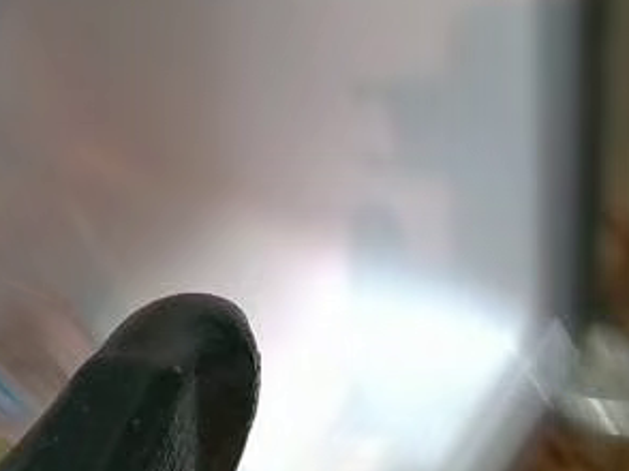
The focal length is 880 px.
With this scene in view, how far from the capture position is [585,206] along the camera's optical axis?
0.209 meters

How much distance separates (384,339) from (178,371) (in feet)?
0.624

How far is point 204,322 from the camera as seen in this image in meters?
0.091

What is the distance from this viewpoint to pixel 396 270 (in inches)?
10.13

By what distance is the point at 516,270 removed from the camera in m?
0.229

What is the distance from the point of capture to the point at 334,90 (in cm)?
22.7

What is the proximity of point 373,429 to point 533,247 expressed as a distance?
7.1 cm

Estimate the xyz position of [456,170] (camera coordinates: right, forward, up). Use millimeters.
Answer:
(36, 218, 16)

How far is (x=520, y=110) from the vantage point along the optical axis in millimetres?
194

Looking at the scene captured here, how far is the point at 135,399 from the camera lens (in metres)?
0.074

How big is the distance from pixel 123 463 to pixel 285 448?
0.185 meters

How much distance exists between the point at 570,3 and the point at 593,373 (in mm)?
118

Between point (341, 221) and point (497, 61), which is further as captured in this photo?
point (341, 221)

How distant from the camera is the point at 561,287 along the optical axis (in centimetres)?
22.8

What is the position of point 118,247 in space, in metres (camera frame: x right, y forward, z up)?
(-0.067, 0.314, -0.004)

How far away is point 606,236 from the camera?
21.2 cm

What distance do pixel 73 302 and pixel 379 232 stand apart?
11.3 cm

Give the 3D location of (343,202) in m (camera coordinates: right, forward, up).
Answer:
(0.009, 0.253, 0.009)
